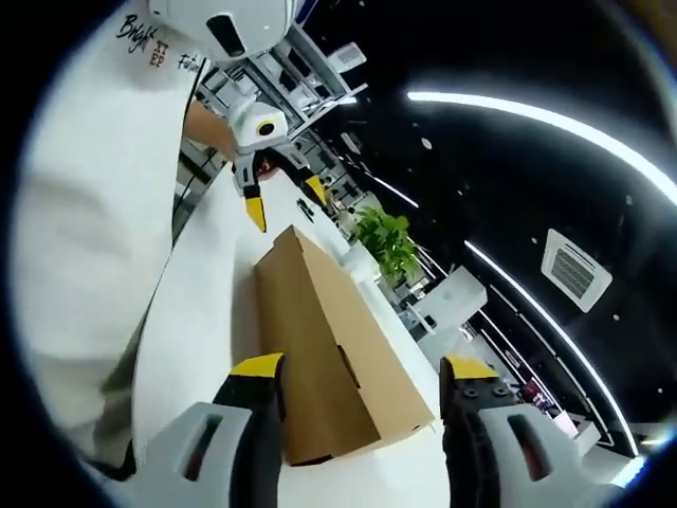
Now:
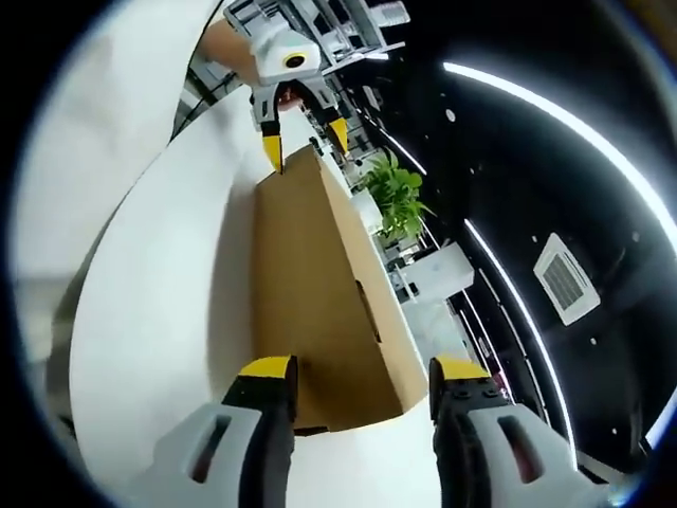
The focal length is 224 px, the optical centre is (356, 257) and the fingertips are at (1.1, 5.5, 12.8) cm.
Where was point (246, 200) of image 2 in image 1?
[248, 283]
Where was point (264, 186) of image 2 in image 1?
[260, 267]
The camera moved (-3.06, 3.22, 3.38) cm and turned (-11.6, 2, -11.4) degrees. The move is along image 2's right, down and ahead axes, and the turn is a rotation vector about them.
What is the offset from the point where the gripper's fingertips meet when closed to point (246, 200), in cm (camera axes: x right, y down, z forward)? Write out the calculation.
In image 1: (248, 283)
Lens distortion: too large to triangulate
Depth by eye ~ 23.1 cm
Right of the camera ~ -12.7 cm
Down from the camera ~ -6.7 cm
Offset = (right, down, depth) - fingertips = (-12.7, -6.7, 23.1) - (1.1, 5.5, 12.8) = (-13.8, -12.2, 10.3) cm
Between the fingers? no
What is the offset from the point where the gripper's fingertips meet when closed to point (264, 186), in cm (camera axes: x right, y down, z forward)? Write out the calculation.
In image 1: (260, 267)
Lens distortion: too large to triangulate
Depth by eye ~ 25.4 cm
Right of the camera ~ -11.5 cm
Down from the camera ~ -8.9 cm
Offset = (right, down, depth) - fingertips = (-11.5, -8.9, 25.4) - (1.1, 5.5, 12.8) = (-12.6, -14.4, 12.6) cm
Between the fingers? no
